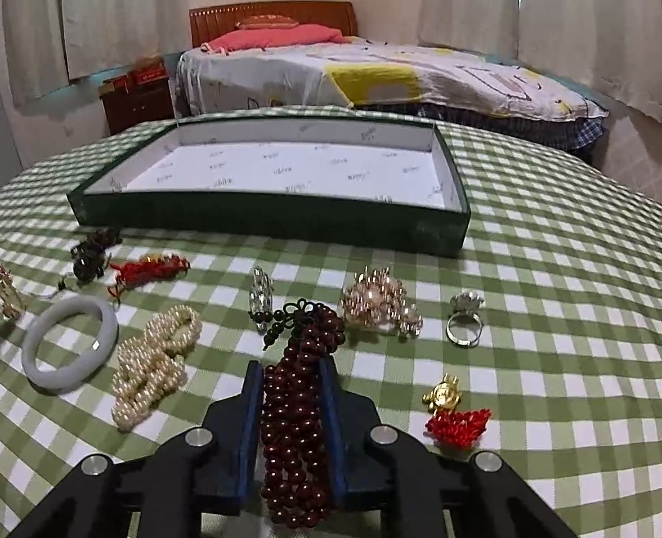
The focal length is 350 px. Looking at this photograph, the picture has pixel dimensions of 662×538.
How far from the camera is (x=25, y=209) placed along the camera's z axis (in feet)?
1.034

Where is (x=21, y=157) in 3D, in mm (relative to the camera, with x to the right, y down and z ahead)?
(-2270, -897, 1703)

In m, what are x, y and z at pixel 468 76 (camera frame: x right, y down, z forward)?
(0.415, -0.557, 0.833)

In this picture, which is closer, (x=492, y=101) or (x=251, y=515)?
(x=251, y=515)

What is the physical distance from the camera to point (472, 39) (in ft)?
5.003

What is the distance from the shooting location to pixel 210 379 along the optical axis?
0.485 feet

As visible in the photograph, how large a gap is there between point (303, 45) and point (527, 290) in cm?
223.0

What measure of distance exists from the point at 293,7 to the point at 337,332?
293.8cm

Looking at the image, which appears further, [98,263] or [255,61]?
[255,61]

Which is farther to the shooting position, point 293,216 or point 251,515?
point 293,216

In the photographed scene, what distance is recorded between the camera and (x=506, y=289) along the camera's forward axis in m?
0.199

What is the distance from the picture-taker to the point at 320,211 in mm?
217

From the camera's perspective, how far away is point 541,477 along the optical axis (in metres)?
0.107

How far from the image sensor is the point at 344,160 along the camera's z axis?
35.0cm

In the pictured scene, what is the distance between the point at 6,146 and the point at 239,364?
2.646 metres

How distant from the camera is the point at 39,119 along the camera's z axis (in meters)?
1.649

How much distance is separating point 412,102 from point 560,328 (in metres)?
0.640

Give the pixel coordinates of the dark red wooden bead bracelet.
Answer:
[297, 424]
